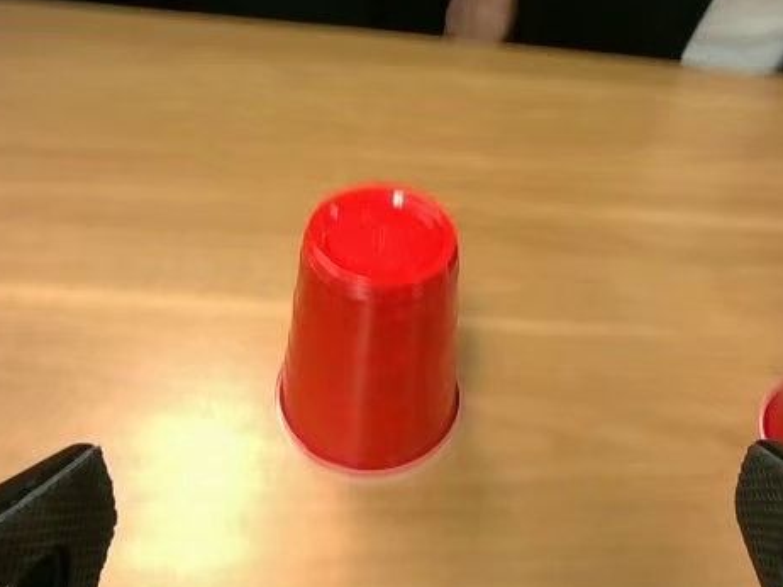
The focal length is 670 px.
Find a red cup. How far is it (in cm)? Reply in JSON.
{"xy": [368, 379], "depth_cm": 27.7}
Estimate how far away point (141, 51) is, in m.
0.564
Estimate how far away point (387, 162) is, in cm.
48.9
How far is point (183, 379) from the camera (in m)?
0.341
